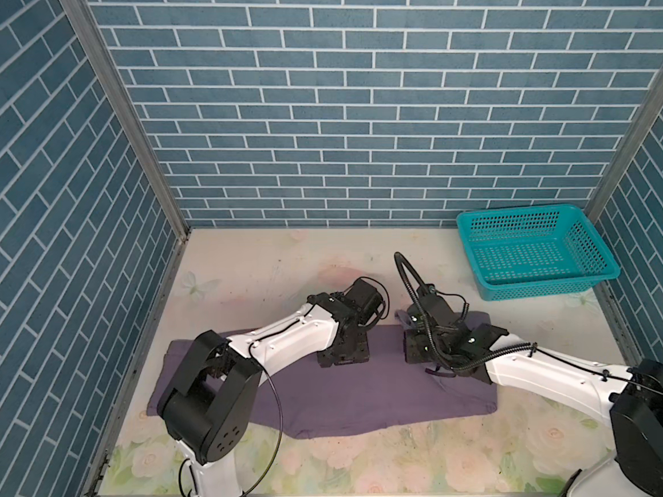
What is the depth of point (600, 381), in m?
0.495
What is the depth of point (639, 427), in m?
0.441
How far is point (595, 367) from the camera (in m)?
0.516
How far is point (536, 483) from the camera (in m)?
0.808
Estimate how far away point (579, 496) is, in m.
0.625
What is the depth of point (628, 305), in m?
1.074
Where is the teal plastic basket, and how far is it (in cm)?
(516, 264), 115.9 cm
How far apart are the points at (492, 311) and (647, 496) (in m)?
0.579
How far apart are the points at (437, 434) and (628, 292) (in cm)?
62.8
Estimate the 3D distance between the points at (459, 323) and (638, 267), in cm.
63.6
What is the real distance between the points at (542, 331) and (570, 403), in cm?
52.8
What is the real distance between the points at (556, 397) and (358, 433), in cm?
45.2
